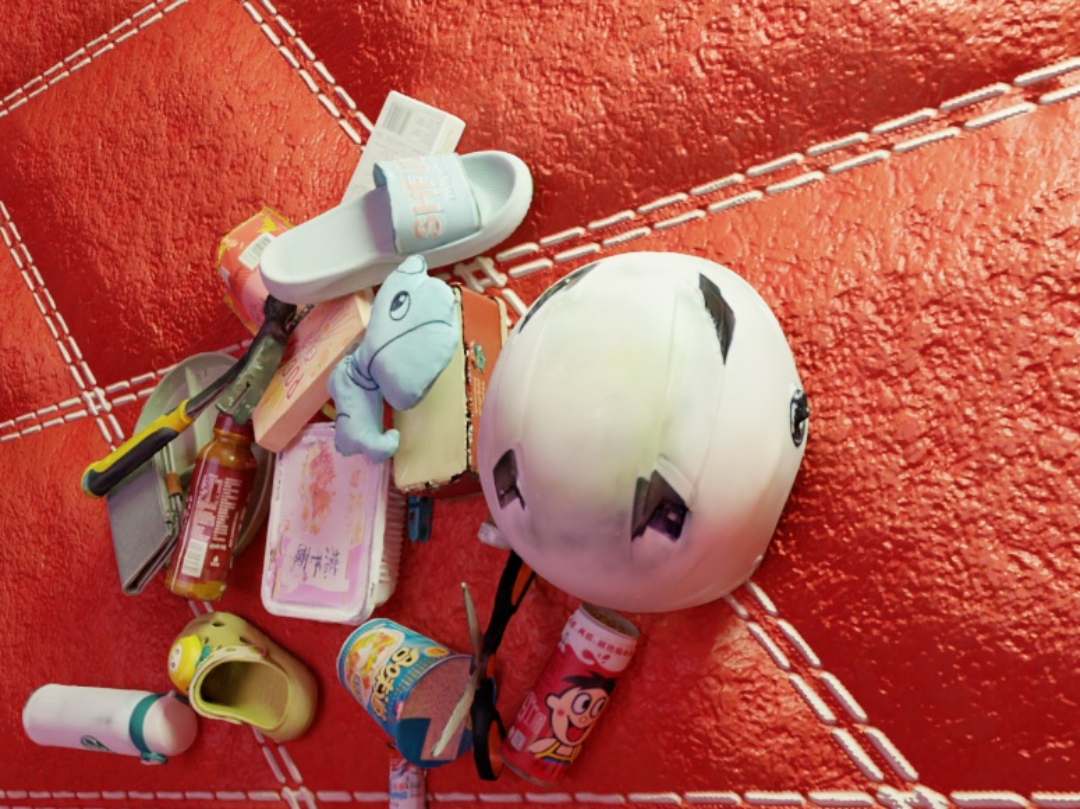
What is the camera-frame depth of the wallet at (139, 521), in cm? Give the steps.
Edge pixels: (168, 448), (128, 594)
Real size across the view: about 15.3 cm
Apparent size = sqrt((168 - 128)^2 + (594 - 448)^2) = 151 px
Focal length: about 1280 px
Depth = focal length * real size / apparent size = 1280 * 15.3 / 151 = 129.7 cm
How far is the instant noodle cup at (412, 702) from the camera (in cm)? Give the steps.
Edge pixels: (406, 627), (406, 761)
Real size across the view: about 11.0 cm
Apparent size = 761 - 627 = 134 px
Depth = focal length * real size / apparent size = 1280 * 11.0 / 134 = 105.1 cm
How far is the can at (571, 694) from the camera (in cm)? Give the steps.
Edge pixels: (615, 611), (524, 778)
Real size across the view: about 14.1 cm
Apparent size = sqrt((615 - 524)^2 + (778 - 611)^2) = 190 px
Depth = focal length * real size / apparent size = 1280 * 14.1 / 190 = 95.0 cm
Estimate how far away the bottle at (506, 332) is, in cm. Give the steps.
Edge pixels: (505, 290), (491, 546)
Real size across the view: about 20.1 cm
Apparent size = sqrt((505 - 491)^2 + (546 - 290)^2) = 256 px
Depth = focal length * real size / apparent size = 1280 * 20.1 / 256 = 100.5 cm
